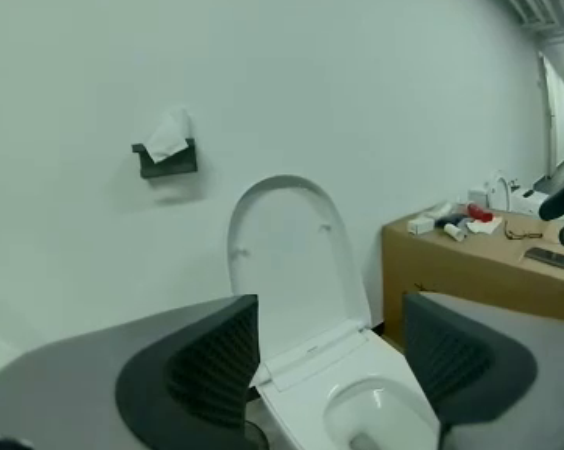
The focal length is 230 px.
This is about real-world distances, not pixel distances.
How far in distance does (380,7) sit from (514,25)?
256.8 centimetres

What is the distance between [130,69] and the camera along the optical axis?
0.589 meters

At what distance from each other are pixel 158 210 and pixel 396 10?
1.419m

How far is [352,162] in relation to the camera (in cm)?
92.1

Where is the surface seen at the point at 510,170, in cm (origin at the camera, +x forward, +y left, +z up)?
(155.6, -216.6, 44.5)

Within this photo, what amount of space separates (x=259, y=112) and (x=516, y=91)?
8.898 feet

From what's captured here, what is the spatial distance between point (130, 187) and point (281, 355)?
2.181 feet

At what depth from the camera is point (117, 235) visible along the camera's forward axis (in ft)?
2.323

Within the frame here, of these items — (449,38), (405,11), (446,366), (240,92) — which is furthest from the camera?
(449,38)

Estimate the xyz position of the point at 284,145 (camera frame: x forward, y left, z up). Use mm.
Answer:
(813, -3, 283)

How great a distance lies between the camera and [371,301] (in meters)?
1.155

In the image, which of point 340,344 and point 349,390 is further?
point 340,344

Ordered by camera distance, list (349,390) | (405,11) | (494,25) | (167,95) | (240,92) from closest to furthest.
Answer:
(349,390) → (167,95) → (240,92) → (405,11) → (494,25)

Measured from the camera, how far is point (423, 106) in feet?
3.241

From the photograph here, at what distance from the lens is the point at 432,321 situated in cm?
7.0

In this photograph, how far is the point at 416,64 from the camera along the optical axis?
91.3cm

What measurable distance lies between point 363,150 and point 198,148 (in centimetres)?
65.4

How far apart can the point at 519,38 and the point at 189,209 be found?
377.4 cm

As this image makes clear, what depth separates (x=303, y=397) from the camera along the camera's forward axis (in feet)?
1.848

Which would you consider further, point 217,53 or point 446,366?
point 217,53

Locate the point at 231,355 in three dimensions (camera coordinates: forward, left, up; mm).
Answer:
(87, 20, -49)

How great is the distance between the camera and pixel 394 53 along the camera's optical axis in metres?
0.857

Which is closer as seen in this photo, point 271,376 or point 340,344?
point 271,376
